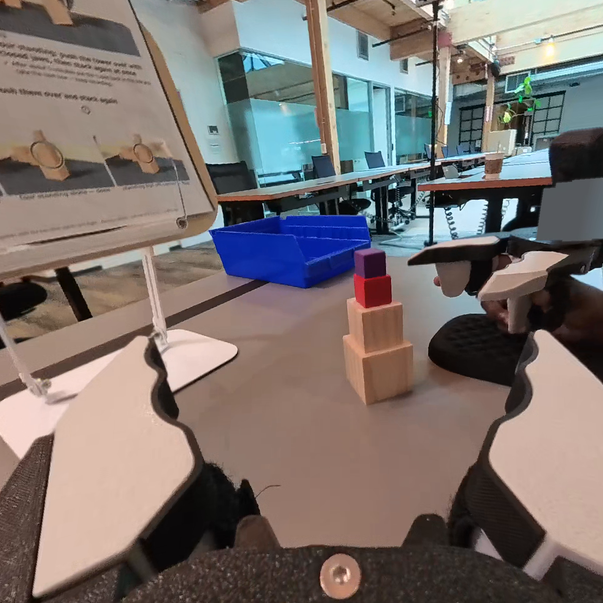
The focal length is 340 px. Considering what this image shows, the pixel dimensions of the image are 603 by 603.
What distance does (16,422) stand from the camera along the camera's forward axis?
36.2cm

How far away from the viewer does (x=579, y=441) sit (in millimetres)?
64

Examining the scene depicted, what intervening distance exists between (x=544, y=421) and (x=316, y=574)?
2.40 inches

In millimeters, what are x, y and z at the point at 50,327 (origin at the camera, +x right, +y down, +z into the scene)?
(-1877, 237, 2871)

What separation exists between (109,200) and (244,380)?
220 mm

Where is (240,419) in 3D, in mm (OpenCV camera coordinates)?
(-52, 112, 312)

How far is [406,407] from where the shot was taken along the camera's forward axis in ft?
0.95

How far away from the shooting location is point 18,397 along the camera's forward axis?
40.9 cm

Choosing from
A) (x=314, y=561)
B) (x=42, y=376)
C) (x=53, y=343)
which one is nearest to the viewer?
(x=314, y=561)

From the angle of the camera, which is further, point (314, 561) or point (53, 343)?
point (53, 343)

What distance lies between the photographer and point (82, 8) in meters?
0.39

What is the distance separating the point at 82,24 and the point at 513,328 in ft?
1.58

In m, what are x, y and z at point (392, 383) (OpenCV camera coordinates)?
(0.088, 0.078, 0.302)

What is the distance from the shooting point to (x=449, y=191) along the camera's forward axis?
1791mm

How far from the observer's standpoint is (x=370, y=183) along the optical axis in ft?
12.21

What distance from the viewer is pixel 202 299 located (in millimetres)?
685

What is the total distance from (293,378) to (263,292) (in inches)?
12.73

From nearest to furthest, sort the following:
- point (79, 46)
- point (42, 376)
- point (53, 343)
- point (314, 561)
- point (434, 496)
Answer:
1. point (314, 561)
2. point (434, 496)
3. point (79, 46)
4. point (42, 376)
5. point (53, 343)

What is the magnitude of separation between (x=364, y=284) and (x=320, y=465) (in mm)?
147

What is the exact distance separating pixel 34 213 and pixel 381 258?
29.4cm

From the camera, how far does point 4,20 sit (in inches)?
13.43
